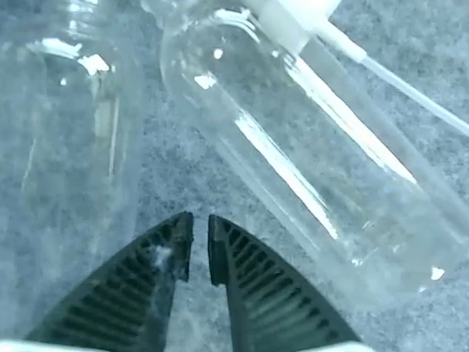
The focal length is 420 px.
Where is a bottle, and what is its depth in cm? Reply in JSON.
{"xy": [383, 228], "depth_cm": 14.0}
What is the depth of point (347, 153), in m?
0.141
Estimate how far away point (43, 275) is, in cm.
12.7
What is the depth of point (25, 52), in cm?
13.4
